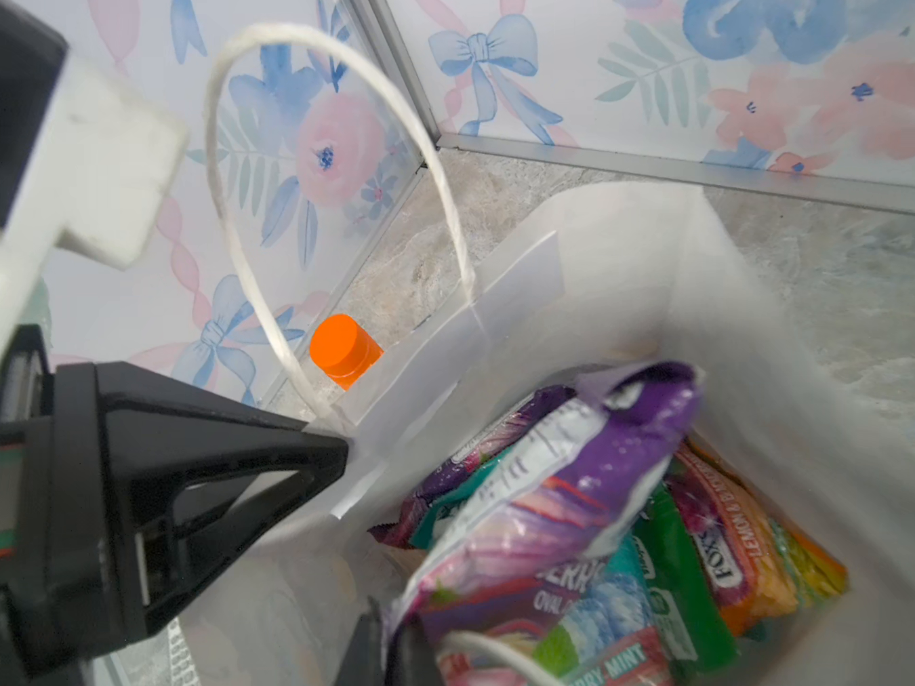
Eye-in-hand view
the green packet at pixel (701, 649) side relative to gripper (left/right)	right
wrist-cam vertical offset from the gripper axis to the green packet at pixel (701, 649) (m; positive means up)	-0.08
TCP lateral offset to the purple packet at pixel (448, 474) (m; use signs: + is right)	0.04
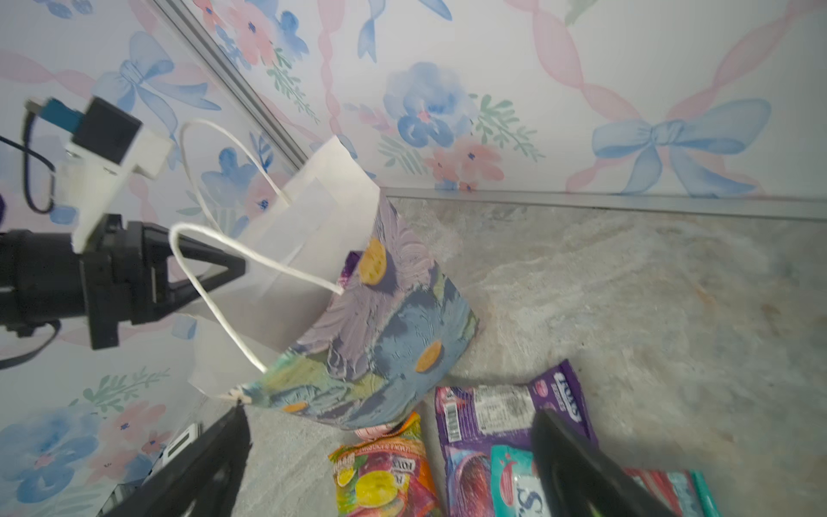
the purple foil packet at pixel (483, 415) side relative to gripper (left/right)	right
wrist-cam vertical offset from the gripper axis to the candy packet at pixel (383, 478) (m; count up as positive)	-0.26
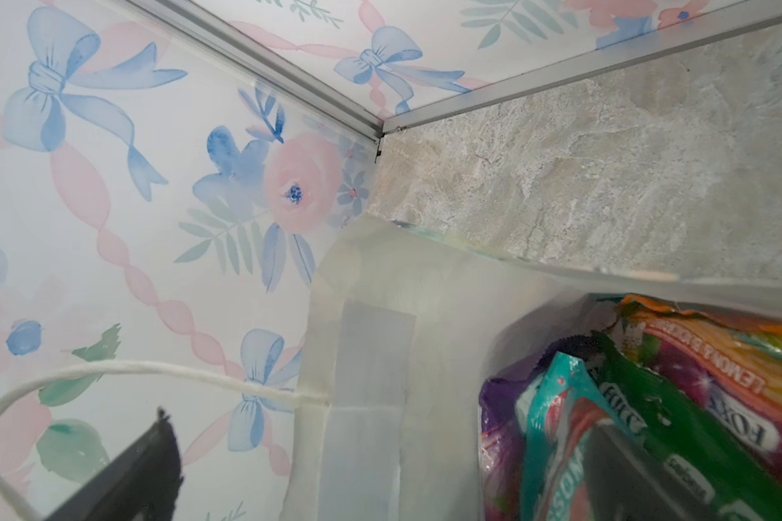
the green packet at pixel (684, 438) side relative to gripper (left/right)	right
